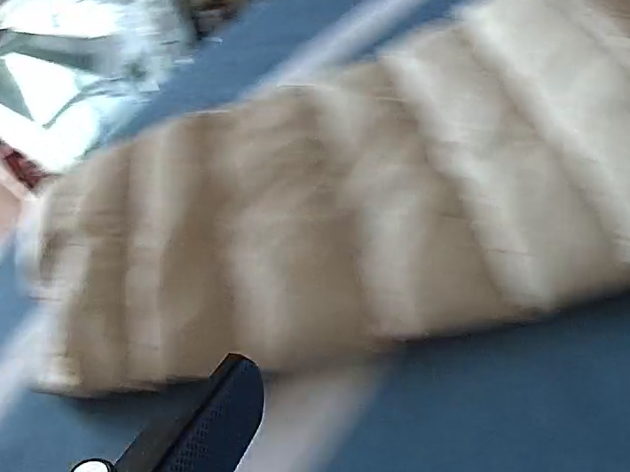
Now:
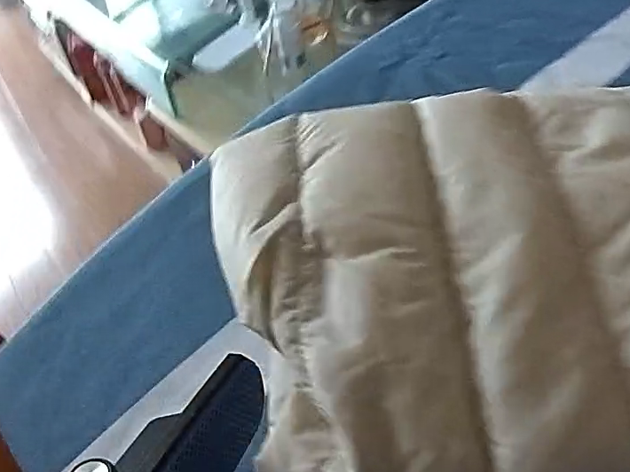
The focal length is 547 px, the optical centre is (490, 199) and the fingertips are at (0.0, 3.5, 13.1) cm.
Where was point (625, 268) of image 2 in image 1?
[253, 216]
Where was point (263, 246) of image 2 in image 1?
[43, 249]
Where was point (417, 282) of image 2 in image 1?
[115, 250]
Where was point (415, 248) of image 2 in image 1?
[118, 230]
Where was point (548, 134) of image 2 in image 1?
[219, 134]
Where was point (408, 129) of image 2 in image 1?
[129, 155]
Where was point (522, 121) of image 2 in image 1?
[201, 130]
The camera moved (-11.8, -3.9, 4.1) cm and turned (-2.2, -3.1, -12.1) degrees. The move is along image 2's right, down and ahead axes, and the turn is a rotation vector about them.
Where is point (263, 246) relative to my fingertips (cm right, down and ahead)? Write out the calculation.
Same point in image 1: (43, 249)
Lens distortion: too large to triangulate
Depth ~ 14.1 cm
Right of the camera ~ -6.3 cm
Down from the camera ~ 1.3 cm
From the fingertips = (right, down, depth) - fingertips = (-6.3, 1.3, 14.1) - (0.0, 3.5, 13.1) = (-6.3, -2.2, 1.0) cm
Would the fingertips close on that exact spot? no
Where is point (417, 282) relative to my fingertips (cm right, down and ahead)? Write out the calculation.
Same point in image 1: (115, 250)
Lens distortion: too large to triangulate
Depth ~ 14.0 cm
Right of the camera = (x - centre x) * depth / focal length = (417 - 490) * 14.0 / 547 = -1.9 cm
Down from the camera = (y - centre y) * depth / focal length = (282 - 199) * 14.0 / 547 = 2.1 cm
From the fingertips = (right, down, depth) - fingertips = (-1.9, 2.1, 14.0) - (0.0, 3.5, 13.1) = (-1.9, -1.4, 0.9) cm
Would the fingertips close on that exact spot? maybe
